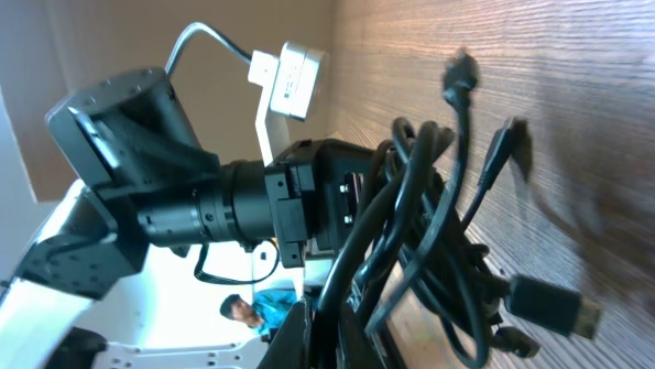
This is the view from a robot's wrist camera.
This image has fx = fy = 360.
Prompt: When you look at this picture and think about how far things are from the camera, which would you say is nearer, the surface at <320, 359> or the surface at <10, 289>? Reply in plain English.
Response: Out of the surface at <320, 359> and the surface at <10, 289>, closest to the camera is the surface at <320, 359>.

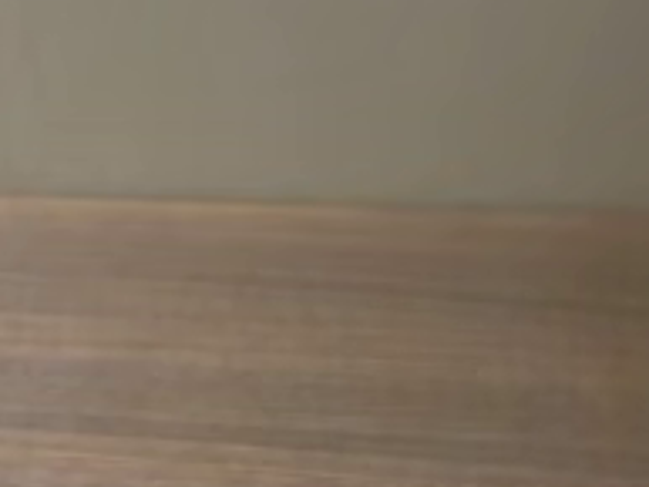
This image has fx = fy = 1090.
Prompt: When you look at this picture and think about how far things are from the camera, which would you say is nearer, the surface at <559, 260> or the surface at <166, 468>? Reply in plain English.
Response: Out of the surface at <559, 260> and the surface at <166, 468>, closest to the camera is the surface at <166, 468>.

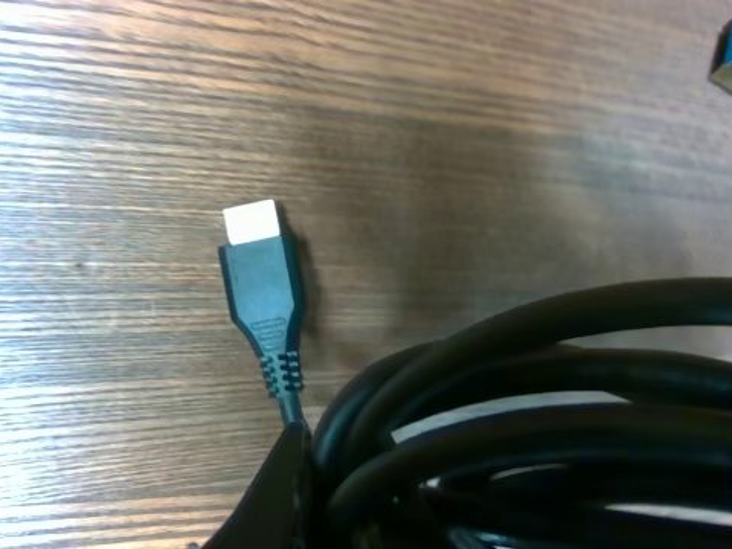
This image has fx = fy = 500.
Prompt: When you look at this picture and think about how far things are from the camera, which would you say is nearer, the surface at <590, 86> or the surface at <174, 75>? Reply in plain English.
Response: Out of the surface at <590, 86> and the surface at <174, 75>, closest to the camera is the surface at <174, 75>.

